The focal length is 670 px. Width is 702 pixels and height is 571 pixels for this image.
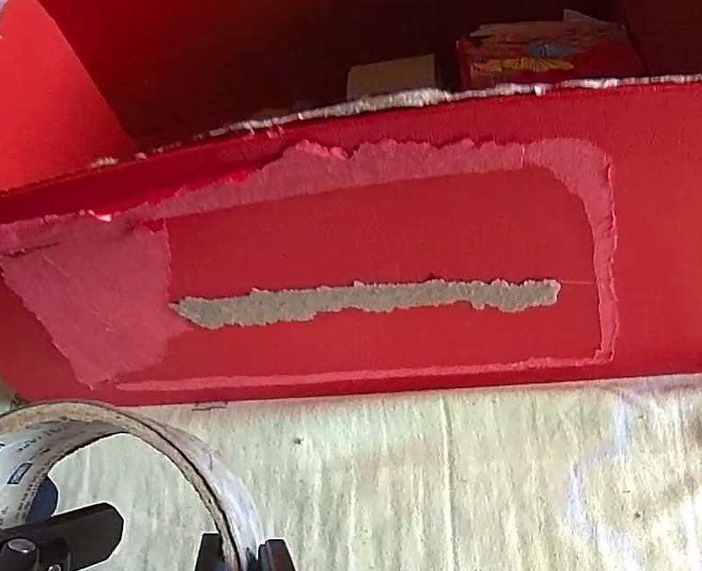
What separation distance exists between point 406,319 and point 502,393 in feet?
0.176

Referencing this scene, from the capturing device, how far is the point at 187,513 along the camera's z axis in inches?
9.45

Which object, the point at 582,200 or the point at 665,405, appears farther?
the point at 665,405

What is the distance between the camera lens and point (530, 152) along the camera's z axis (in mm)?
155

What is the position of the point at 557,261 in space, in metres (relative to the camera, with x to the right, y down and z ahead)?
(0.058, -0.008, 0.185)

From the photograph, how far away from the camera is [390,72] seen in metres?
0.319

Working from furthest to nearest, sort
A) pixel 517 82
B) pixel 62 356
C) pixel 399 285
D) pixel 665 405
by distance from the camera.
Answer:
pixel 517 82
pixel 62 356
pixel 665 405
pixel 399 285

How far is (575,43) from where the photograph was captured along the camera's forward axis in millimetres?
289

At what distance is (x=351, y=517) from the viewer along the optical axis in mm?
225

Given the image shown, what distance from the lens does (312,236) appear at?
0.602 ft

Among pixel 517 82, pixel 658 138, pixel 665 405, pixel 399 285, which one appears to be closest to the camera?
pixel 658 138

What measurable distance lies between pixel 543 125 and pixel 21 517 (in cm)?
15.4

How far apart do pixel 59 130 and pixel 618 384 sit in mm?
288

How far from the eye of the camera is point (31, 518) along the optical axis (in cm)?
14.6

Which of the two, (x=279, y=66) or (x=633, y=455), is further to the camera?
(x=279, y=66)

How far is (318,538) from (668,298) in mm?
141

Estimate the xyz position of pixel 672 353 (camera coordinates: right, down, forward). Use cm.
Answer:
(11.3, 2.0, 21.7)

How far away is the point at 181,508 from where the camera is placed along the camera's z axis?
0.242m

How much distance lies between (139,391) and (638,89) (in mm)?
213

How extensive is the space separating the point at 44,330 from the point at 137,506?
7.8 cm

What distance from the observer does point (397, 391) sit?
249 millimetres

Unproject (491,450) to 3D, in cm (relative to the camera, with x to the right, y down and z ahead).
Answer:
(5.0, 5.6, 22.8)

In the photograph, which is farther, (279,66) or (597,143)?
(279,66)
